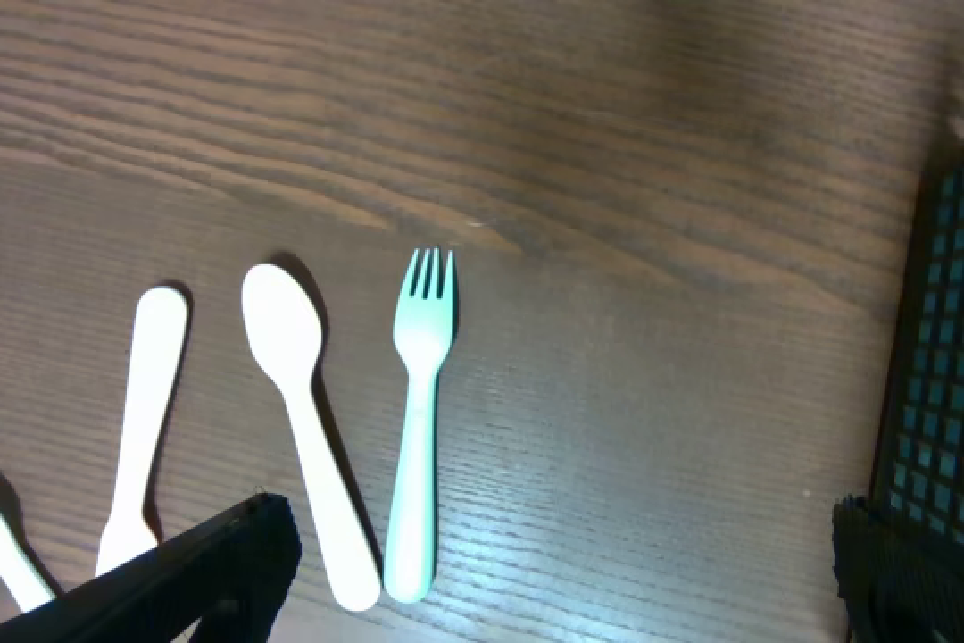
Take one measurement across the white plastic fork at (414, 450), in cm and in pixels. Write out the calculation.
Actual size ≈ 15.9 cm
Opposite edges: (404, 601), (429, 250)
Size in pixels = sqrt((429 - 404)^2 + (601 - 250)^2) = 352 px
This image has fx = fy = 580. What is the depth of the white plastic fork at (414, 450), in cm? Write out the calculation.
Distance from the camera = focal length * actual size / size in pixels = 580 * 15.9 / 352 = 26.2 cm
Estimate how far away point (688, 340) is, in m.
0.264
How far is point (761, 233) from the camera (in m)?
0.264
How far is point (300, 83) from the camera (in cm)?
26.7
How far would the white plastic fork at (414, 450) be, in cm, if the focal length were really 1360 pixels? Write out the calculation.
Distance from the camera = focal length * actual size / size in pixels = 1360 * 15.9 / 352 = 61.4 cm
